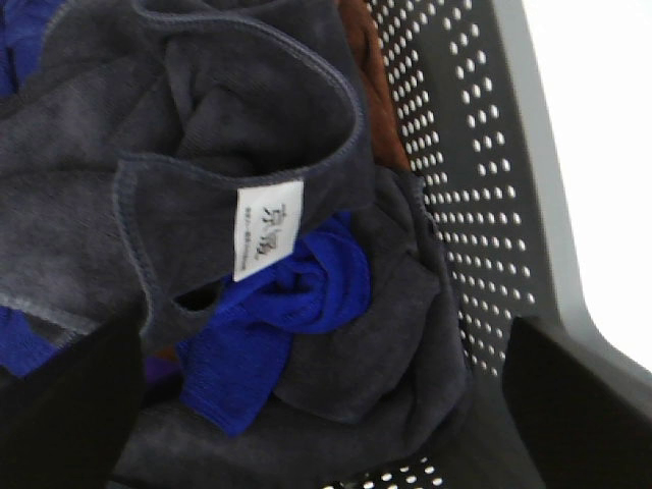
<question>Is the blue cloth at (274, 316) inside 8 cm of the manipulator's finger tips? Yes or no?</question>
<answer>no</answer>
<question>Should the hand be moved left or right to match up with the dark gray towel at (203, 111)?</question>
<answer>left</answer>
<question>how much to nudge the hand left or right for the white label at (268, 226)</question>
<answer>left 2 cm</answer>
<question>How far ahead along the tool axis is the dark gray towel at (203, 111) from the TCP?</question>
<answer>11 cm</answer>
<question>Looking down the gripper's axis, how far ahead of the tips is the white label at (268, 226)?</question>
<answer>7 cm</answer>
